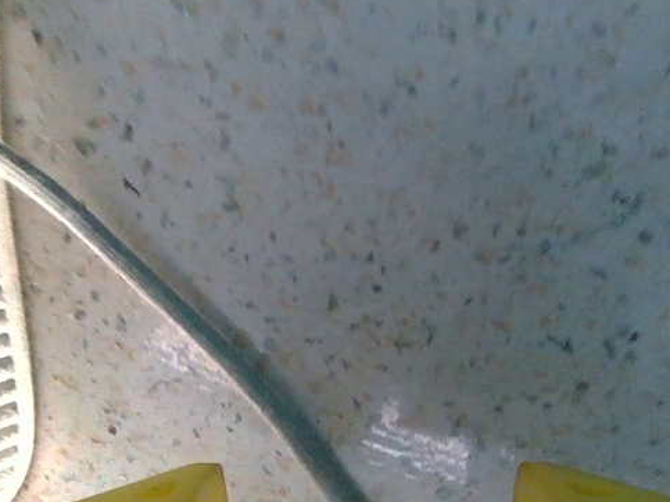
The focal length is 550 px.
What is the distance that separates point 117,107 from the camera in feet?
0.347

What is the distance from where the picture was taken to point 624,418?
3.68 inches

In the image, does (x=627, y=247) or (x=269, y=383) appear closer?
(x=627, y=247)

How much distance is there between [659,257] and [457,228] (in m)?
0.034

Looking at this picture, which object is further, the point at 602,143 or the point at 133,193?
the point at 133,193

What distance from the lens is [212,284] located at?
108 millimetres

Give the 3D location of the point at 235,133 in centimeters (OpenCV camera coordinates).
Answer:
(-1.8, -2.1, 10.1)

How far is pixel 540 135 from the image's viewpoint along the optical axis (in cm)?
8.9

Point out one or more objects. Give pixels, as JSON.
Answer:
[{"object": "thin pale strand", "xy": [262, 383]}]

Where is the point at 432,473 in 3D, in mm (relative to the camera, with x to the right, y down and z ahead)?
(19, 44, 104)

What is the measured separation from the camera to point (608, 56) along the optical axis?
0.277 feet

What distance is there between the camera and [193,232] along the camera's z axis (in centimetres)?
10.7

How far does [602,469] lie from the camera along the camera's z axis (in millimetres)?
96

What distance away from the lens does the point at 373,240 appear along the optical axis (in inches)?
3.89

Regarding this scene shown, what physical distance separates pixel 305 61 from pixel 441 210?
3.5 cm

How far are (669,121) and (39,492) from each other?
15.4cm

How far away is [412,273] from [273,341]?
31 mm
